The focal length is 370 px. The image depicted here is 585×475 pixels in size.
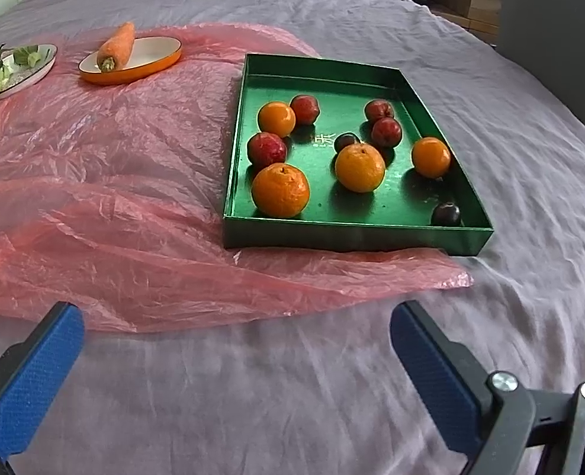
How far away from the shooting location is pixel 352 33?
2.086ft

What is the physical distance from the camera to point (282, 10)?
2.307 feet

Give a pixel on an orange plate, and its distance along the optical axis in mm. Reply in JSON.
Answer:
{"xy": [153, 64], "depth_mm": 444}

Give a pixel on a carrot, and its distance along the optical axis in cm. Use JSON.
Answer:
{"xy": [117, 45], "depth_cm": 44.1}

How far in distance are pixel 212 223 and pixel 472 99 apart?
432 mm

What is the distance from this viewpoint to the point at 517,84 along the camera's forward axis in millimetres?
536

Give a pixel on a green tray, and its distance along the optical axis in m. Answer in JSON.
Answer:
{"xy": [247, 155], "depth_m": 0.319}

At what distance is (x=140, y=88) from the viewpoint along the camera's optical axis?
0.41 meters

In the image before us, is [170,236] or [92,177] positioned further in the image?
[92,177]

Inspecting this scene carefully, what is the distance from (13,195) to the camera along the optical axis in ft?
0.86

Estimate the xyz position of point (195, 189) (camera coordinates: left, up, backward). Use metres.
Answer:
(0.080, 0.039, -0.293)

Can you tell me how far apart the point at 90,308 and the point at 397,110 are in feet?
1.33

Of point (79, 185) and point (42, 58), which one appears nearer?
point (79, 185)

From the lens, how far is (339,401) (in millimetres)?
196

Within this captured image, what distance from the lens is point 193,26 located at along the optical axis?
0.52m

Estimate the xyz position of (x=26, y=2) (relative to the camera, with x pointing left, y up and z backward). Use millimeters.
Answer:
(936, 839, -849)

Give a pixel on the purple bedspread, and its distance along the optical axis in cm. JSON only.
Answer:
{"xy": [247, 421], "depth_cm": 18.4}

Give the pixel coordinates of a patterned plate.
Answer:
(34,70)

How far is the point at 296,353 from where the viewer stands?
0.21 m

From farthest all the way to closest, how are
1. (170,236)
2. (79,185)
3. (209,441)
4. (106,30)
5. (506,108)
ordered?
(106,30) > (506,108) > (79,185) > (170,236) > (209,441)

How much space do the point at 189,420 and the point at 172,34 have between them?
0.59 m

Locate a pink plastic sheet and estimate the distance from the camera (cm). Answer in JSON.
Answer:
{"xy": [58, 179], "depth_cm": 27.6}

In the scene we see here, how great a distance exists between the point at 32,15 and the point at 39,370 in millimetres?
1144
